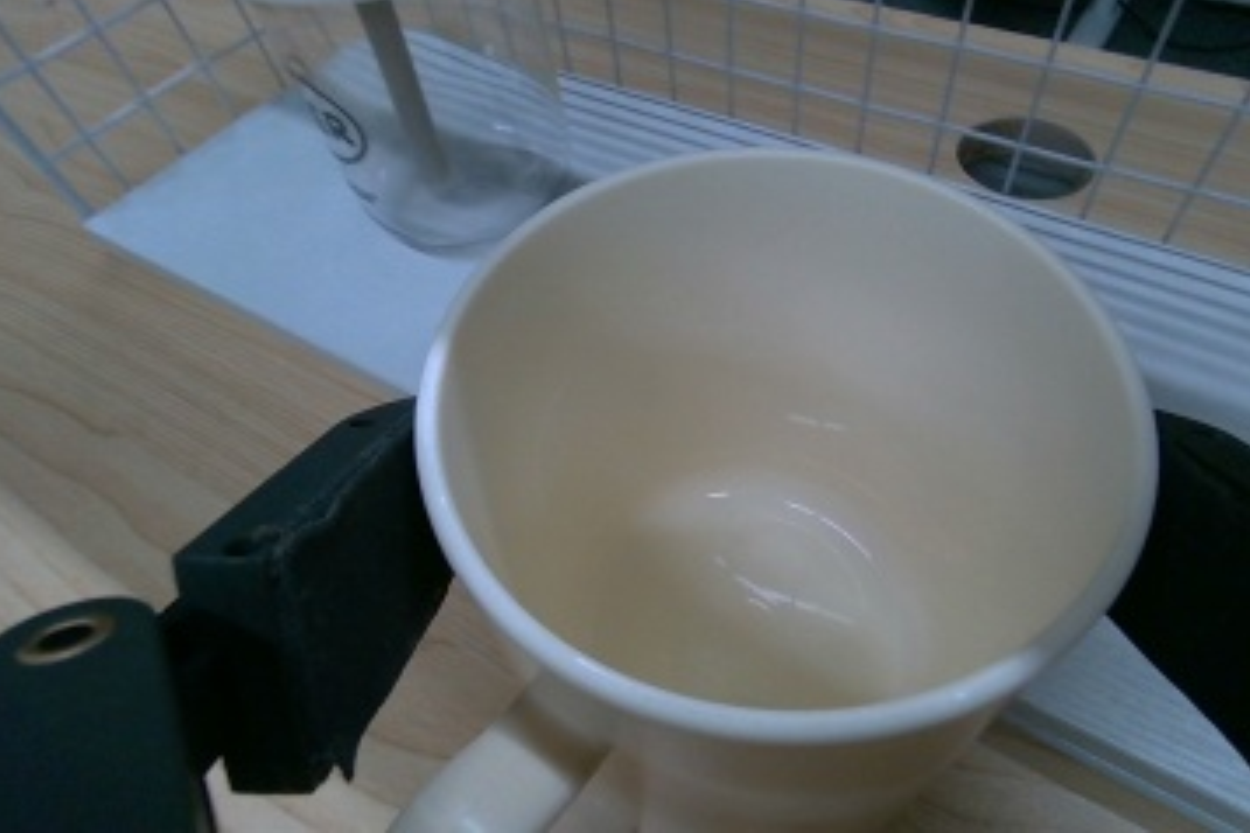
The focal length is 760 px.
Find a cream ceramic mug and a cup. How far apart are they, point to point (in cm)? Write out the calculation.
Cream ceramic mug: pixel (786, 432), depth ≈ 14.9 cm
Cup: pixel (421, 71), depth ≈ 18.7 cm
Difference in the image plane ≈ 12.3 cm
Depth difference = 18.7 - 14.9 = 3.8 cm
Distance = √(difference in the image plane² + depth difference²) = √(12.3² + 3.8²) = 12.9 cm
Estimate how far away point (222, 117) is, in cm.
32.7
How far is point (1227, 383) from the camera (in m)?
0.198
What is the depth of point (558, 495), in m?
0.123
